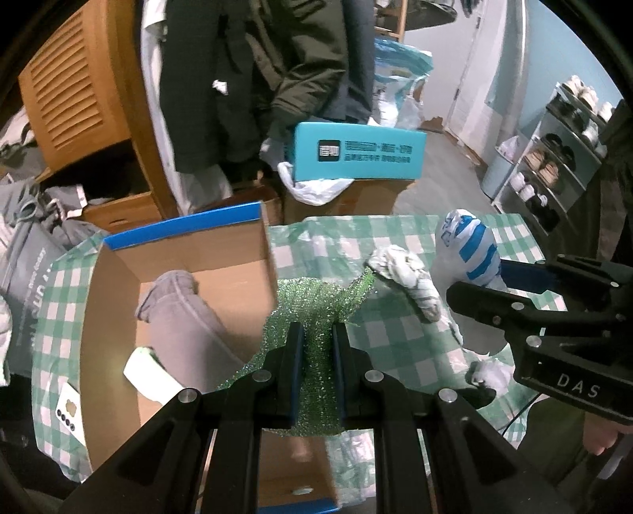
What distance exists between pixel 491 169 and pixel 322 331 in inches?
59.74

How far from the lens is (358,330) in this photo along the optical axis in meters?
0.30

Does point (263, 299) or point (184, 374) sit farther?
point (263, 299)

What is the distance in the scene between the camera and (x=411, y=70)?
411 millimetres

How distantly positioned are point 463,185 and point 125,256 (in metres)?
1.53

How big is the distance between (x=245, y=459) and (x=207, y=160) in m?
0.57

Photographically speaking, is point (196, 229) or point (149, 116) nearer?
point (196, 229)

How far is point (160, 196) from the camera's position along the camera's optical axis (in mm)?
661

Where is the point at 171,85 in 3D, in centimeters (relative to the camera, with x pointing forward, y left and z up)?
(33.4, 30.3, 38.1)

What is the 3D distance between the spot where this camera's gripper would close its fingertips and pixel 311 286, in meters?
0.03

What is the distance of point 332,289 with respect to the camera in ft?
0.47

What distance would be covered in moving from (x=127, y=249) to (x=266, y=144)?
1.520ft

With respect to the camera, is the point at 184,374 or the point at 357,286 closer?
the point at 357,286

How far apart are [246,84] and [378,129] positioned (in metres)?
0.31

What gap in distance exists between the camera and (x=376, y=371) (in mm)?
79

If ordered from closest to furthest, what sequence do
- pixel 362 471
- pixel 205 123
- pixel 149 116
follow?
pixel 362 471 < pixel 205 123 < pixel 149 116

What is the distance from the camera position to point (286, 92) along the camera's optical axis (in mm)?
410

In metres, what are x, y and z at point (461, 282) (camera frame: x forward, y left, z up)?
(0.118, -0.081, -0.009)

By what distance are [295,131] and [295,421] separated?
1.685 feet

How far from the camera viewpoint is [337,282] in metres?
0.33

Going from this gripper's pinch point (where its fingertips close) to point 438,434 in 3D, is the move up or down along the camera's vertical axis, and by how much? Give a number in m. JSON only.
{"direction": "down", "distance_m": 0.017}

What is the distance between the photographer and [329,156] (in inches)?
19.67

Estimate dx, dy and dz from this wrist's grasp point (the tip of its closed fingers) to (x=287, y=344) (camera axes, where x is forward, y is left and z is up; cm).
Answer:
(-3.1, 1.1, 0.1)

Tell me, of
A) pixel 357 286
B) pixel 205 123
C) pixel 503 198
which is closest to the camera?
pixel 357 286

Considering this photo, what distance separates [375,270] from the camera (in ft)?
1.09

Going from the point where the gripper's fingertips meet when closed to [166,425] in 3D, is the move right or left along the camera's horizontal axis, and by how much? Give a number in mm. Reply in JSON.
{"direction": "left", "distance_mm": 45}

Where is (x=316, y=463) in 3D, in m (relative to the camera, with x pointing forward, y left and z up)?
(0.206, -0.001, -0.222)
